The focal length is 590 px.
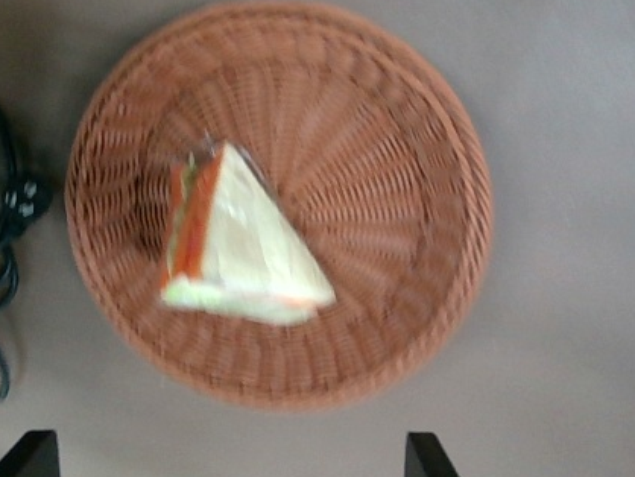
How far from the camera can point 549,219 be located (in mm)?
444

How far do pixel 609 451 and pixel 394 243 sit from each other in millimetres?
267

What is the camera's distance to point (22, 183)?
0.433m

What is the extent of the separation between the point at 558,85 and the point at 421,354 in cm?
20.8

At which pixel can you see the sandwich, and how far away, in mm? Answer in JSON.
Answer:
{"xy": [242, 243], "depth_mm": 371}

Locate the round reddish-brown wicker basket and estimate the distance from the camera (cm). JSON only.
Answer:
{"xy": [398, 152], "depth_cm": 42.3}

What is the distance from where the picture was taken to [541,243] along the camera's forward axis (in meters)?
0.450

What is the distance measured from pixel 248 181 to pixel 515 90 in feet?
0.635

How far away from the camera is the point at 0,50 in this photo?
0.421 meters

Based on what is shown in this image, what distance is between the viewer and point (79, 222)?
40.8 cm

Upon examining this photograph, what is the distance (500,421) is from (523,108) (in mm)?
260

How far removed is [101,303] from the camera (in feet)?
1.389

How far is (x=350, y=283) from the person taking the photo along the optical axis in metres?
0.456

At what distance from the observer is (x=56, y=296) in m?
0.489

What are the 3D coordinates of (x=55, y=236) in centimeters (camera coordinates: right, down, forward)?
(-21.5, -0.2, 47.0)

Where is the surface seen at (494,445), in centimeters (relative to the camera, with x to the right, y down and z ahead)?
(15.2, 17.9, 51.3)

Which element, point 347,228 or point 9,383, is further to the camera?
point 9,383

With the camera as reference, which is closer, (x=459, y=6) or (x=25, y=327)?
(x=459, y=6)

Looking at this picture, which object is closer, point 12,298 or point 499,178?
point 499,178
